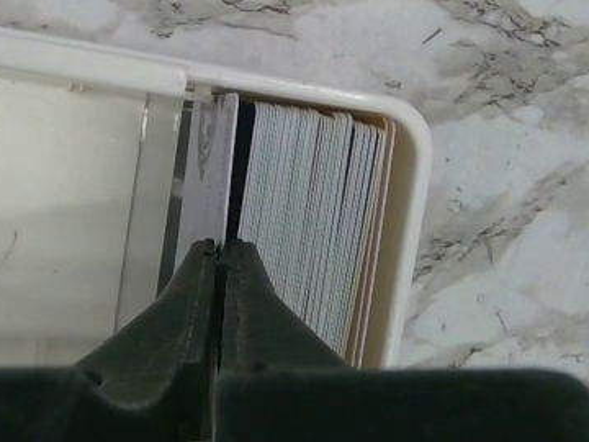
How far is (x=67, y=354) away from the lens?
0.664ft

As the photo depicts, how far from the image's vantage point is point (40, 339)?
198 millimetres

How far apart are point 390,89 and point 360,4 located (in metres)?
0.03

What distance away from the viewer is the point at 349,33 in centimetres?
22.1

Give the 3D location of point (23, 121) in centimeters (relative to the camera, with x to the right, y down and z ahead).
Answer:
(-8.1, -2.9, 18.5)

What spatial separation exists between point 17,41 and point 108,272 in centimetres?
7.5

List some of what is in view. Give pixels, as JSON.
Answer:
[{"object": "white tray", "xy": [416, 205]}]

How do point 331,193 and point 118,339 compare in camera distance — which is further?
point 331,193

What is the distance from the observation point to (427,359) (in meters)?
0.26

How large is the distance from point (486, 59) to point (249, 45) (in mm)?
93

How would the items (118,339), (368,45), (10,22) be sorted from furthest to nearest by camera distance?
1. (368,45)
2. (10,22)
3. (118,339)

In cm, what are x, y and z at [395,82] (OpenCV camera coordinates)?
(3.6, -5.0, 23.0)

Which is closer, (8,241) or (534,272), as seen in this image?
(8,241)

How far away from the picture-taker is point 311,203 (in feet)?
0.60

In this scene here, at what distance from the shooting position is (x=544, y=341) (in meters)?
0.27

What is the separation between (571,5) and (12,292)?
0.23 m

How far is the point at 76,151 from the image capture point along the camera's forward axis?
0.629ft

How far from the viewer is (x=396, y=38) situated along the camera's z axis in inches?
8.93
